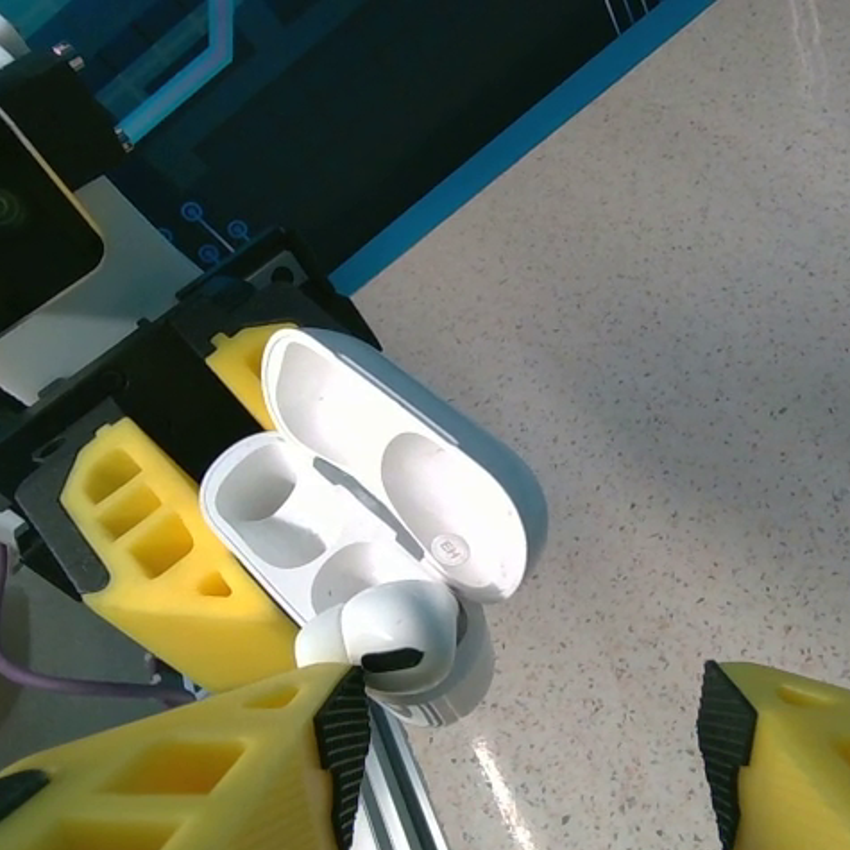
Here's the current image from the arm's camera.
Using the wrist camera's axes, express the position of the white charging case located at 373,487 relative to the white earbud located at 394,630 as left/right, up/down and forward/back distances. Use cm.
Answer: 0.6 left, 1.8 up, 1.6 forward
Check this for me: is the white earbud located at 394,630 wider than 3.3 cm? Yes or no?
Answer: No.
